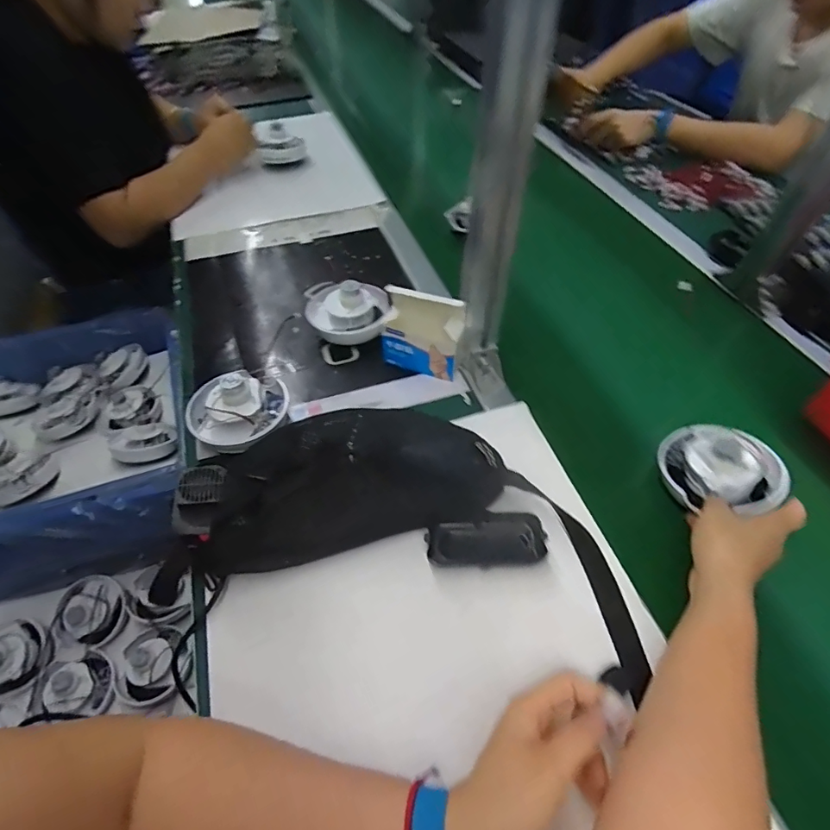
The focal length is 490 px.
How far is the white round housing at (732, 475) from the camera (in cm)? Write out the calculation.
Edge pixels: (657, 466), (789, 472)
Actual size ≈ 13.2 cm
Size in the image = √((789 − 657)² + (472 − 466)²) = 132 px
Distance from the camera = focal length × actual size / size in the image = 490 × 13.2 / 132 = 49.0 cm
